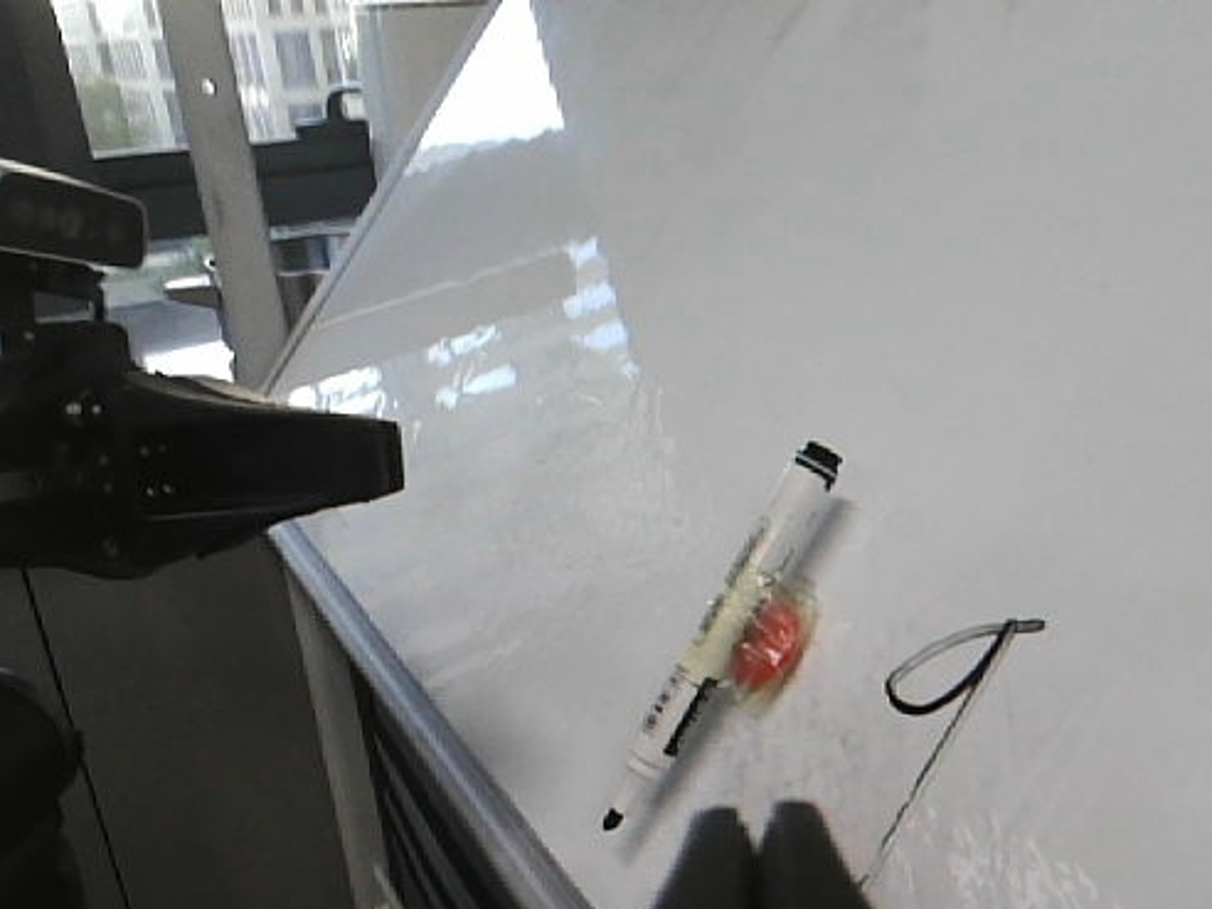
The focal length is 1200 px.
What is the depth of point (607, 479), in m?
0.494
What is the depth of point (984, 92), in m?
0.410
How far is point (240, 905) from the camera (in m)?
1.090
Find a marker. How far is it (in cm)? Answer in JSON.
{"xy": [801, 498], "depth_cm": 36.3}
